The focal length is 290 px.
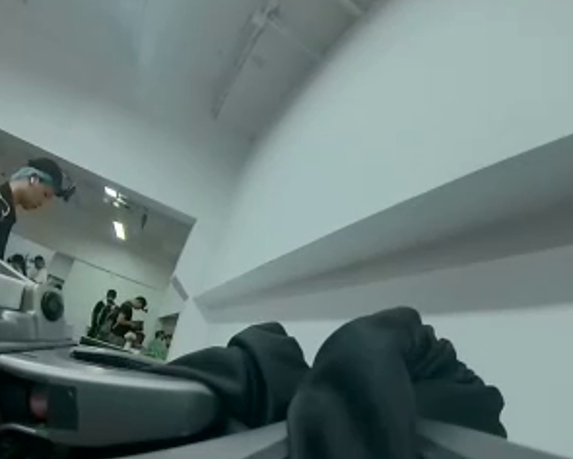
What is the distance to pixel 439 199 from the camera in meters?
0.41

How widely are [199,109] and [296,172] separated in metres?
2.02

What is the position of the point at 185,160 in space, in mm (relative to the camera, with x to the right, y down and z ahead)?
(-848, -573, 2485)

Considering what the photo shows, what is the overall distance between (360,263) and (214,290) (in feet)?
3.46

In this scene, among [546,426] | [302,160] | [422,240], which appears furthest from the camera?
[302,160]

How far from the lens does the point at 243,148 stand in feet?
8.97

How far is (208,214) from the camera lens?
2.41 m

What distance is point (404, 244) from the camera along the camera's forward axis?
564 mm

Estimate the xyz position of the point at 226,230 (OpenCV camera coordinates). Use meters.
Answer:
(-0.386, 0.004, 1.922)

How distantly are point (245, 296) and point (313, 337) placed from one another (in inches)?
29.55

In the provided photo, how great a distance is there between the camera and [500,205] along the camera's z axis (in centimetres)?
36.1

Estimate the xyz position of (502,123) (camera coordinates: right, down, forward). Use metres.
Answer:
(0.278, -0.152, 0.316)

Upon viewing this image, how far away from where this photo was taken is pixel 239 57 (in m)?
2.24

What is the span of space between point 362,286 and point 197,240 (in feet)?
6.05

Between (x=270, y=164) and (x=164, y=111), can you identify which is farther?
(x=164, y=111)

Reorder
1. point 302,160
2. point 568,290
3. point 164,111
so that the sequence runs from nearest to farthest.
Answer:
point 568,290 → point 302,160 → point 164,111

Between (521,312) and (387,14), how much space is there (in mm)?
1283

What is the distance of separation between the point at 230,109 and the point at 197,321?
5.771ft

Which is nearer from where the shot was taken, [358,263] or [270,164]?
[358,263]

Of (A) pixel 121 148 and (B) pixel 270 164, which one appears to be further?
(A) pixel 121 148

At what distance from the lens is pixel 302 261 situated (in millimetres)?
828

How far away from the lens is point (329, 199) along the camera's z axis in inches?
27.83

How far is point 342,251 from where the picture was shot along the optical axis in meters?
0.69
